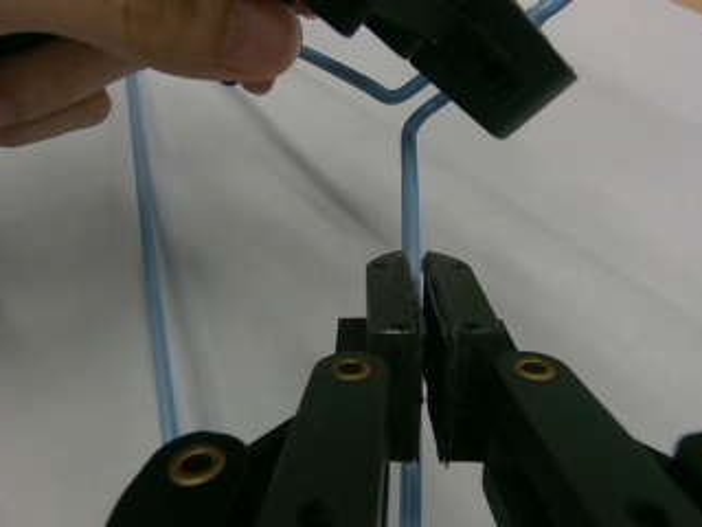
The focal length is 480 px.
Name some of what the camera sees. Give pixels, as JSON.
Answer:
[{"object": "hanger wire", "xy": [411, 209]}]

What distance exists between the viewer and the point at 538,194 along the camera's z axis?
0.195 m

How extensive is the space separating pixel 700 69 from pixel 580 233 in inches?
5.51

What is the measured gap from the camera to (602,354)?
15.9 centimetres

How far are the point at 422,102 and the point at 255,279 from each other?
117mm

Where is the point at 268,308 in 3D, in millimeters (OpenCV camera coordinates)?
(-28, 16, 167)

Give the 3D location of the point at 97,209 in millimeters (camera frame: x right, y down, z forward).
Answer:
(-98, -21, 189)

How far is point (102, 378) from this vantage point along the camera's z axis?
155 mm

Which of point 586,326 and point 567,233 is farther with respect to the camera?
point 567,233

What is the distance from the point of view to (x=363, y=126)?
214 millimetres

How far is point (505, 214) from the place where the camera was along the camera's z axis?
19.0 cm

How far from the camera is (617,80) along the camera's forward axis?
0.234m

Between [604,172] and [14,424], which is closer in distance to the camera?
[14,424]

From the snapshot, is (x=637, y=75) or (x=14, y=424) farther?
(x=637, y=75)

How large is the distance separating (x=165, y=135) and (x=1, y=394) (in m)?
0.116

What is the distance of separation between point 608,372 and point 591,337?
0.51 inches

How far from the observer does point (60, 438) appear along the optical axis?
0.476 ft

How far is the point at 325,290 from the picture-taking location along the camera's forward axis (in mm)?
171
